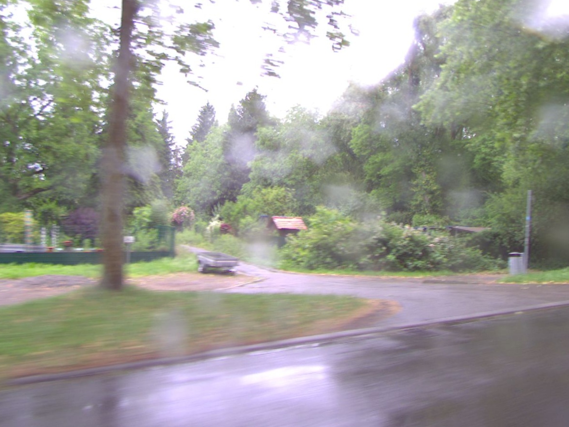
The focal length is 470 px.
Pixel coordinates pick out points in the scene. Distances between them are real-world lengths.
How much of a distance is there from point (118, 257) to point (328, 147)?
58414mm

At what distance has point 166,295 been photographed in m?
7.63

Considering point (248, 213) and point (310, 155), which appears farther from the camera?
point (310, 155)

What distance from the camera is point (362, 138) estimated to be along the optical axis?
5485 centimetres

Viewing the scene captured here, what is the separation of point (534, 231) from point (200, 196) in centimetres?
5071

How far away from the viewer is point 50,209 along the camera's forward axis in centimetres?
4250

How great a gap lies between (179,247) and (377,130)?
3443cm

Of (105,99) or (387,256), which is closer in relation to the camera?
(105,99)

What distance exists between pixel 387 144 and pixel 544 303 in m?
45.5

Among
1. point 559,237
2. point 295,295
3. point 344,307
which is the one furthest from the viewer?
point 559,237

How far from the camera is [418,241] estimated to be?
76.8 feet

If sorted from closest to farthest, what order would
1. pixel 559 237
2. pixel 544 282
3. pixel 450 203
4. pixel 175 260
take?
pixel 544 282 → pixel 175 260 → pixel 559 237 → pixel 450 203

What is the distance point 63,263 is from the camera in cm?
2010

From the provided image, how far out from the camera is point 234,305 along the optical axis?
7120mm

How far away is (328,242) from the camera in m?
23.5

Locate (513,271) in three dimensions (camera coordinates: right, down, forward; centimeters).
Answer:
(713, 176, 1531)

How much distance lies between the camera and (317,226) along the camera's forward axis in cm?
2351

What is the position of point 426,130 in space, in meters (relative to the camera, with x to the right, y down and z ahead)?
(13.38, -7.55, 46.27)

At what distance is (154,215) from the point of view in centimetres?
2884

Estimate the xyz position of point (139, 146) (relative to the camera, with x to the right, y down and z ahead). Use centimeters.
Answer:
(-1056, -466, 3382)

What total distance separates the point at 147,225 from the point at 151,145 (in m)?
9.13

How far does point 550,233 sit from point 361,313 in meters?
24.3

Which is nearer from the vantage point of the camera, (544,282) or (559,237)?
(544,282)
